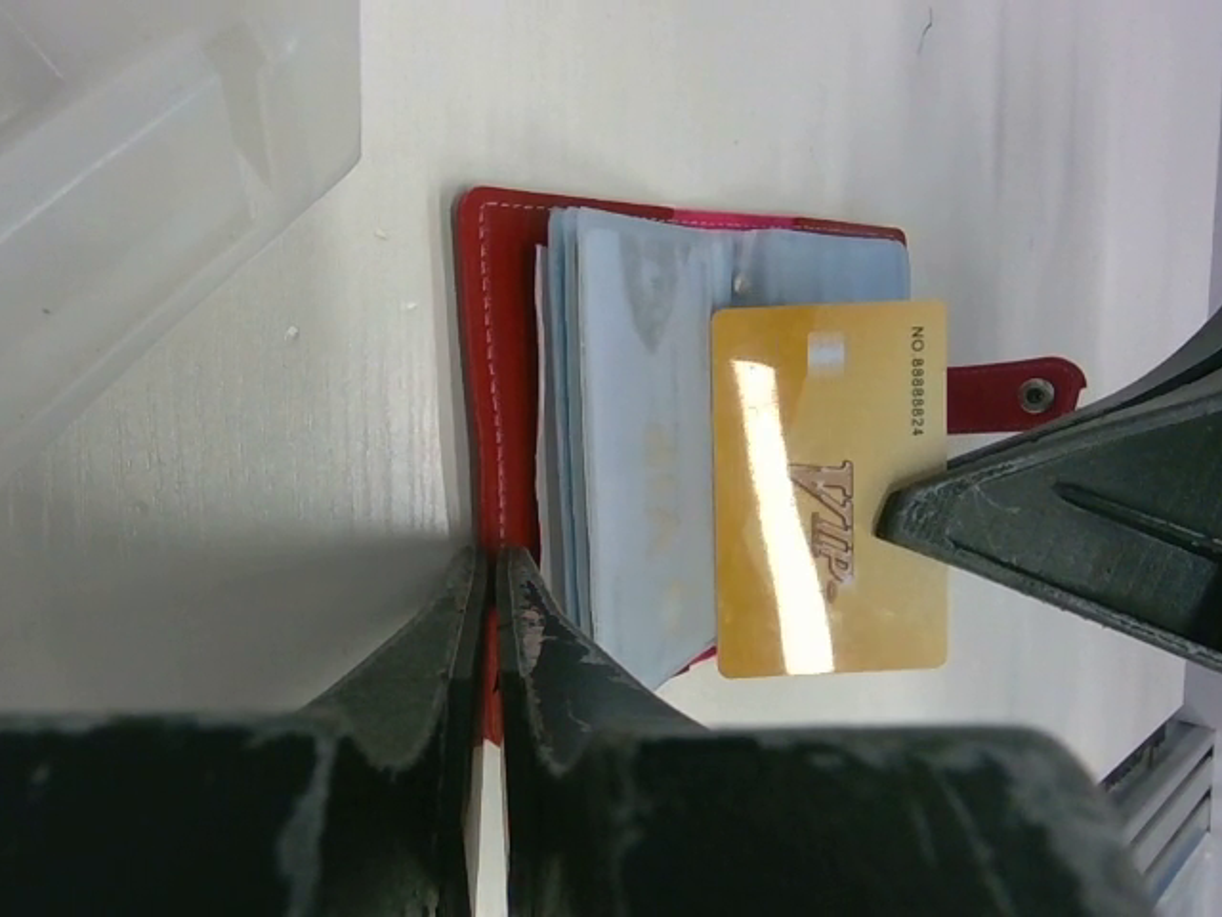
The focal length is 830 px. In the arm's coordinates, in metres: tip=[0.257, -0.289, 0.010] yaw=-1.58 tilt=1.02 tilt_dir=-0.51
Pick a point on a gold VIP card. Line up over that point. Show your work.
Gold VIP card: at (829, 371)
Spot straight below the gripper: (481, 562)
Error right in the picture ≈ 0.081 m
Error up in the picture ≈ 0.037 m
Picture right, in the arm's axes = (cos(yaw), sin(yaw)) = (cos(-1.58), sin(-1.58)) = (-0.009, -1.000)
Picture up, in the arm's axes = (-sin(yaw), cos(yaw)) = (1.000, -0.009)
Move = error right × picture right + error up × picture up = 0.081 × (-0.009, -1.000) + 0.037 × (1.000, -0.009) = (0.036, -0.081) m
Goal = tip + move = (0.257, -0.289) + (0.036, -0.081) = (0.293, -0.370) m
Distance to move = √(0.036² + (-0.081)²) = 0.089 m
Lined up already (within 0.02 m)? 0.089 ≥ 0.02, so no
